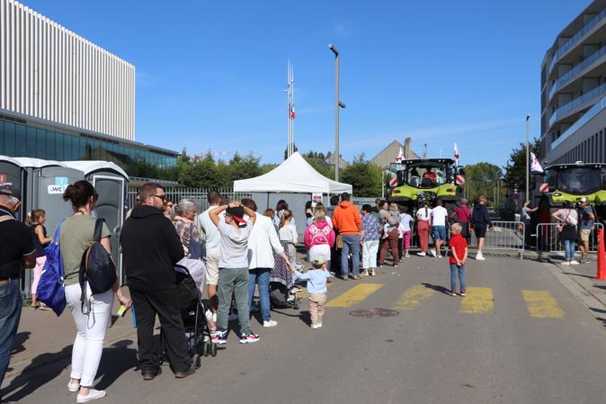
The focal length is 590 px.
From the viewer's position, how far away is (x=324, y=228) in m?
10.9

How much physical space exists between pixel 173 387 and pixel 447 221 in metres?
13.9

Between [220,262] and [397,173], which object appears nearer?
[220,262]

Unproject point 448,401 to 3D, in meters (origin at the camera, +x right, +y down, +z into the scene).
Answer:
(1.26, 1.73, 5.10)

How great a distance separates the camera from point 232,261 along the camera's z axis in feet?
23.1

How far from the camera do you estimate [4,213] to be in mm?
5099

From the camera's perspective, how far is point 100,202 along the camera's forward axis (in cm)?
1095

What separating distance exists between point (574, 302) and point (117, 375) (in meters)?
7.80

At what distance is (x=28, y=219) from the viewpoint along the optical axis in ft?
30.5

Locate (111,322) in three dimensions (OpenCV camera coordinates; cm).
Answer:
(-179, 112, 549)

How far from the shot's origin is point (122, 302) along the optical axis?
5.17 meters

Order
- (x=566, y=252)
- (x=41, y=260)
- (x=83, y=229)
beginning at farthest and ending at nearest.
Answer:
(x=566, y=252) → (x=41, y=260) → (x=83, y=229)

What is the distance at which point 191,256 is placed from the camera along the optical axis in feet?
23.5

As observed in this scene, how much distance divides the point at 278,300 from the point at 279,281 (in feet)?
1.39

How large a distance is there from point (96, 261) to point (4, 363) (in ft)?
3.69

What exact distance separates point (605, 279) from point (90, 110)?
229 ft

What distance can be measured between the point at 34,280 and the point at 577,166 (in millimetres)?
17302

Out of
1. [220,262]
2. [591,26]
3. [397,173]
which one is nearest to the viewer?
[220,262]

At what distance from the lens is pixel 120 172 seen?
11685 mm

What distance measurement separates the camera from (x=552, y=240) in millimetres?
18058

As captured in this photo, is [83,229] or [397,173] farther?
[397,173]

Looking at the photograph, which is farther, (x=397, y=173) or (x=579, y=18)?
(x=579, y=18)

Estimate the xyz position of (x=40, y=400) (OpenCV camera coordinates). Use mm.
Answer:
(-2347, 1779, 5258)
